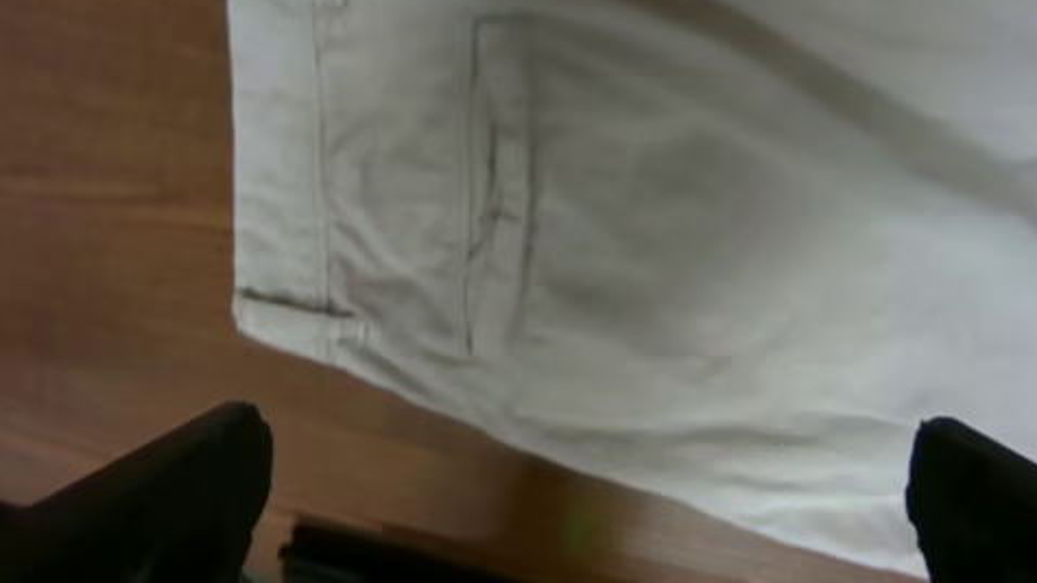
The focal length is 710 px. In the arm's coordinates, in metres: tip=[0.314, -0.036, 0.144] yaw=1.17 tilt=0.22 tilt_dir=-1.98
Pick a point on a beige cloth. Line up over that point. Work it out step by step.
Beige cloth: pixel (763, 110)
Spot straight below the gripper: (696, 98)
Gap right in the image ≈ 0.020 m
Gap up in the image ≈ -0.002 m
Image right, in the arm's axes = (cos(yaw), sin(yaw)) = (cos(1.17), sin(1.17)) = (0.390, 0.921)
Image up, in the arm's axes = (-sin(yaw), cos(yaw)) = (-0.921, 0.390)
Move = gap right × image right + gap up × image up = 0.020 × (0.390, 0.921) + (-0.002) × (-0.921, 0.390) = (0.010, 0.018) m
Goal = tip + move = (0.314, -0.036) + (0.010, 0.018) = (0.324, -0.018) m
Length of the move = √(0.010² + 0.018²) = 0.021 m
Lined up before the move (within 0.02 m)? 0.021 ≥ 0.02, so no
